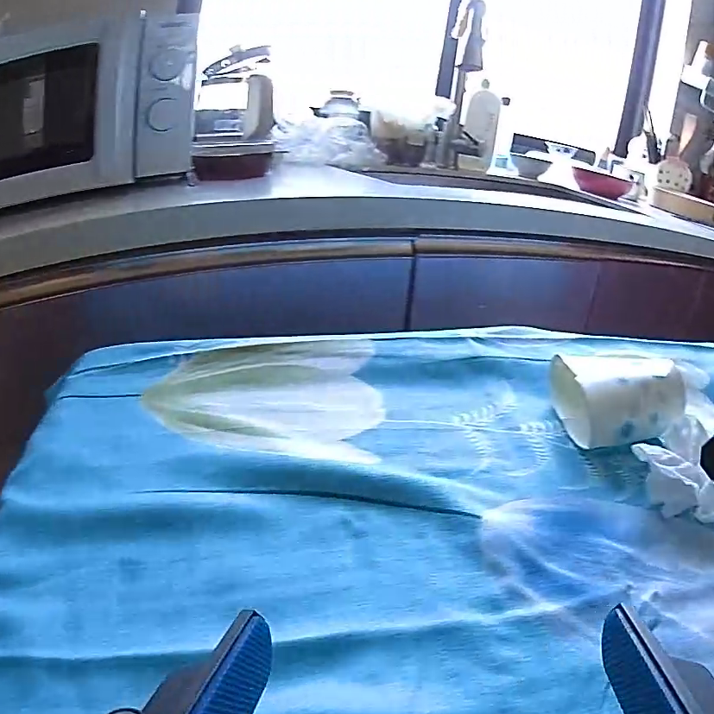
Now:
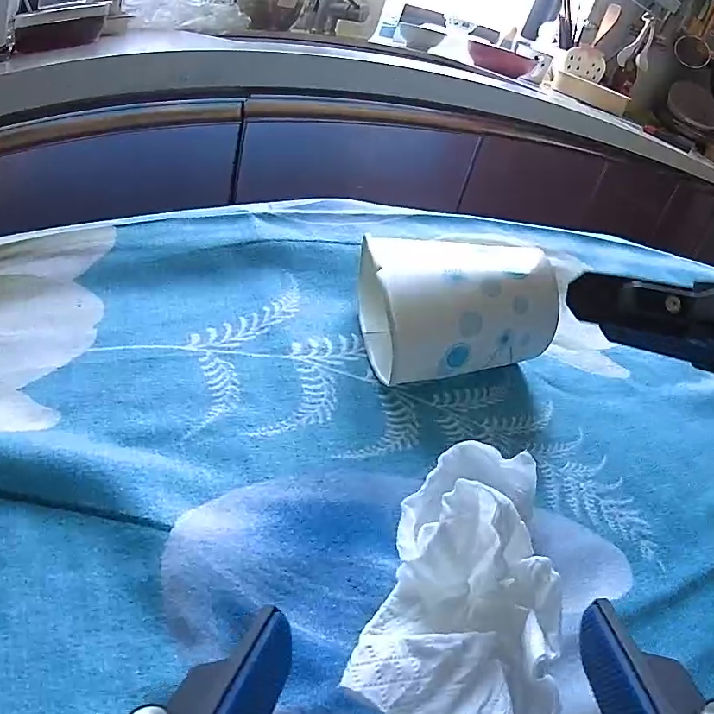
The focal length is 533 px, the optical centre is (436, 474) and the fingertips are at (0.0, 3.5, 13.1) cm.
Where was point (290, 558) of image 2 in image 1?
[550, 536]
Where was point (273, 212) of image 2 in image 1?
[481, 337]
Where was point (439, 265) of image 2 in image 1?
[610, 373]
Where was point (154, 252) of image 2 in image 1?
[406, 360]
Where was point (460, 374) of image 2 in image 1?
[628, 442]
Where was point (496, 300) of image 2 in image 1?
[648, 394]
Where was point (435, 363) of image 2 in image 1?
[614, 435]
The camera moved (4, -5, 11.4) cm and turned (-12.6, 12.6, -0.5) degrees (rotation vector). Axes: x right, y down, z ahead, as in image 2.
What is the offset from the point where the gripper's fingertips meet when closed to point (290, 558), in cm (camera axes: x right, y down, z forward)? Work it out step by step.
Same point in image 1: (550, 536)
Lens distortion: small
With the camera's turn undone = (550, 536) rotated by (12.6, -12.6, 0.5) degrees = (431, 418)
Shift in x = 431 - 290 = 141 px
Pixels from centre = 431 - 436 = -5 px
Depth = (focal length * move right - pixels from centre * move ahead) / shift = (533 * 4 - (-5) * 11.4) / 141 = (2132 - (-57)) / 141 = 2189 / 141 = 15.5 cm
Right of the camera ≈ -4.4 cm
Down from the camera ≈ 2.5 cm
Offset = (right, down, depth) - fingertips = (-4.4, 2.5, 15.5) - (0.0, 3.5, 13.1) = (-4.4, -1.0, 2.4) cm
Between the fingers? no
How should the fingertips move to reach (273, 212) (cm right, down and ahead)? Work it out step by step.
Same point in image 1: (481, 337)
Lens distortion: too large to triangulate
Depth ≈ 25.8 cm
Right of the camera ≈ -9.0 cm
Down from the camera ≈ -14.4 cm
Offset = (right, down, depth) - fingertips = (-9.0, -14.4, 25.8) - (0.0, 3.5, 13.1) = (-9.0, -17.9, 12.7) cm
Between the fingers? no
